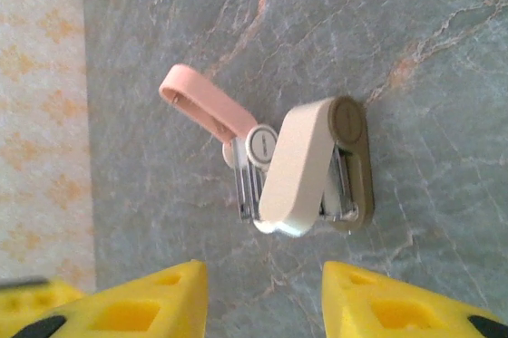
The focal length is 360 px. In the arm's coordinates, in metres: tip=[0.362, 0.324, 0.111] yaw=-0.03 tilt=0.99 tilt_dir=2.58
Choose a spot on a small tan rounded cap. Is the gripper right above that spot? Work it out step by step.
Small tan rounded cap: pixel (346, 125)
Spot straight below the gripper: (436, 225)
Offset right in the image ≈ -0.034 m
Offset up in the image ≈ 0.043 m
Image right, in the arm's axes = (cos(yaw), sin(yaw)) = (cos(-0.03), sin(-0.03)) = (1.000, -0.030)
Image up, in the arm's axes = (-sin(yaw), cos(yaw)) = (0.030, 1.000)
Move = offset right × image right + offset up × image up = -0.034 × (1.000, -0.030) + 0.043 × (0.030, 1.000) = (-0.033, 0.044) m
Goal = tip + move = (0.362, 0.324) + (-0.033, 0.044) = (0.329, 0.368) m
Length of the move = √((-0.033)² + 0.044²) = 0.055 m
Lined up (within 0.02 m)? 0.055 ≥ 0.02, so no
